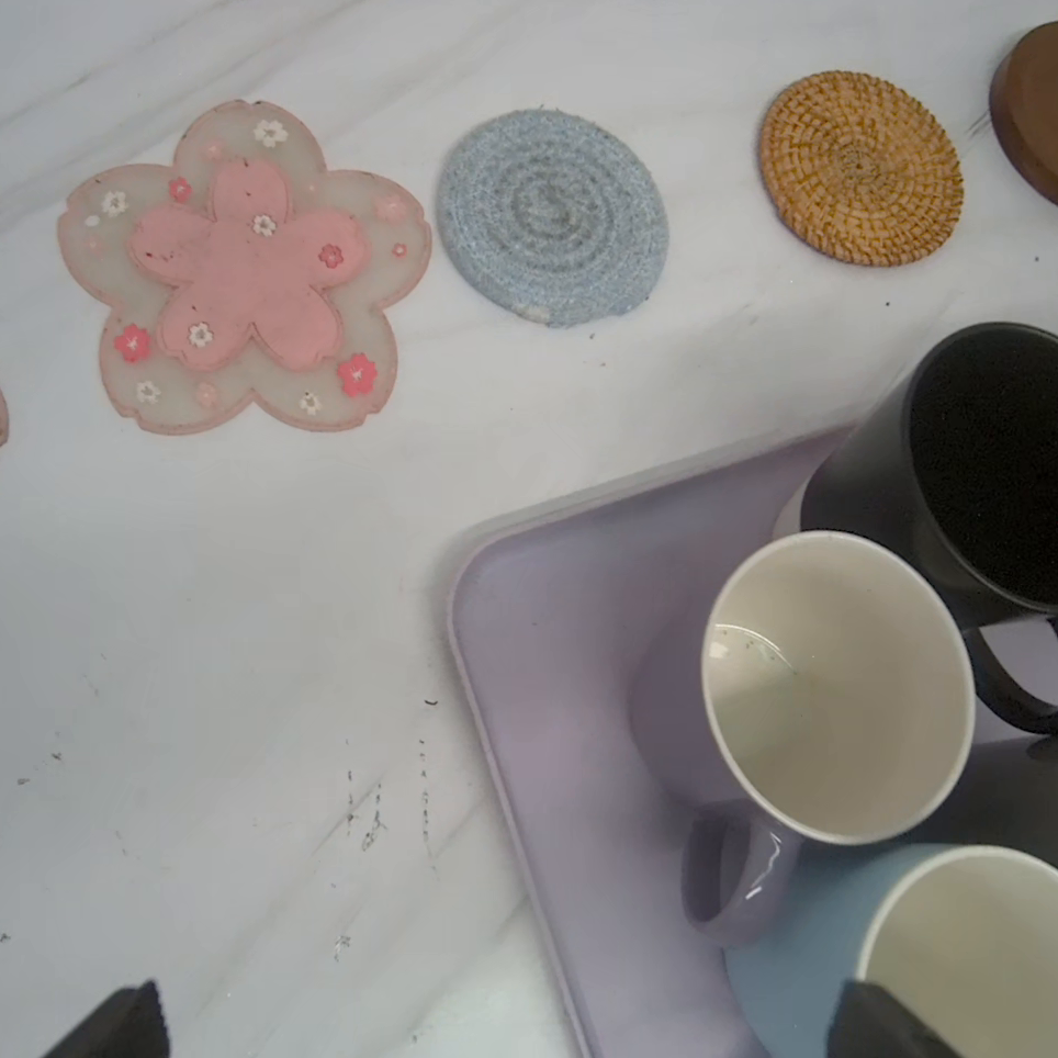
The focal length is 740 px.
Drag the outer pink flower coaster at pixel (244,256) horizontally toward the nearest side edge of the frame. Which of its sides is at the back, right or left?
Options: right | left
=> right
Does dragging the light blue ceramic mug rightward take it away from the middle of the image?
Options: no | yes
=> yes
